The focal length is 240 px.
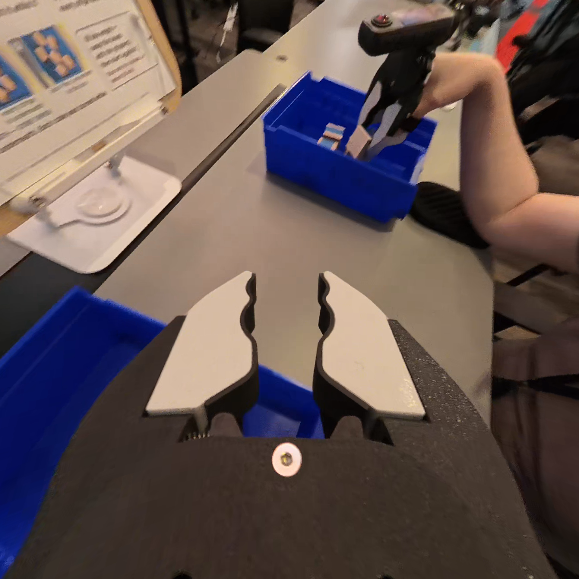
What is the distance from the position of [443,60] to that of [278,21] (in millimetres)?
1302

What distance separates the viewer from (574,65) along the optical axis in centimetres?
132.6

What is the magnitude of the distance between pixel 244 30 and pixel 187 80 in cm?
97.8

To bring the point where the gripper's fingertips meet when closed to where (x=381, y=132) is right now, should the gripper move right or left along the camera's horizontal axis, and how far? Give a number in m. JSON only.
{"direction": "right", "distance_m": 0.152}

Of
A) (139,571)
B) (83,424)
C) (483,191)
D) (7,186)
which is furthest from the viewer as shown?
(483,191)

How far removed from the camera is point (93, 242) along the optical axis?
368 mm

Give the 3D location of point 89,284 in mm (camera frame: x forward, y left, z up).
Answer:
(344, 283, 7)

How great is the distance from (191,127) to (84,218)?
0.979ft

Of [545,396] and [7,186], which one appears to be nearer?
[7,186]

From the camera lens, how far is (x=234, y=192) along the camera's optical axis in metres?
0.458

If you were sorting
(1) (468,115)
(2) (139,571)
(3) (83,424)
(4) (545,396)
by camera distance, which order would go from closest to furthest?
(2) (139,571) → (3) (83,424) → (4) (545,396) → (1) (468,115)

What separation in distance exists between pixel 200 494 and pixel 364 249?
43.8 cm

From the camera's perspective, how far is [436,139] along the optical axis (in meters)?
0.649

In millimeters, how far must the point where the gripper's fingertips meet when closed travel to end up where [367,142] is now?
389

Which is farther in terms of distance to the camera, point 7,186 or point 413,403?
point 7,186

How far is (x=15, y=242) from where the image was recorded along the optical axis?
353mm

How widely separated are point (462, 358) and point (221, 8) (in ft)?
12.044

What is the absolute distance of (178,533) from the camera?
0.040 meters

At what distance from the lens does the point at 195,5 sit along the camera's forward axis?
237.2 cm

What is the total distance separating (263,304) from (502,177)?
1.463 ft

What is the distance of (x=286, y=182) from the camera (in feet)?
1.602

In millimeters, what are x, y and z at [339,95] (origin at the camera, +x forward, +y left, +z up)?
(503, -103, 402)

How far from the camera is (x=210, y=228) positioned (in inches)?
16.34

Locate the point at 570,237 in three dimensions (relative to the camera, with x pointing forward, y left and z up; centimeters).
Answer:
(35.9, -41.5, 7.7)

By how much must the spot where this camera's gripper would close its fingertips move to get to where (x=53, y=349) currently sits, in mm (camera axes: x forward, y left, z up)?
(93, 230, -66)

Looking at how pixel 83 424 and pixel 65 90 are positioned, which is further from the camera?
pixel 65 90

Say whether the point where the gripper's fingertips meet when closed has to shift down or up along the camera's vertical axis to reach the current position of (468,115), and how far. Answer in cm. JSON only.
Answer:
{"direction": "up", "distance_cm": 27.3}
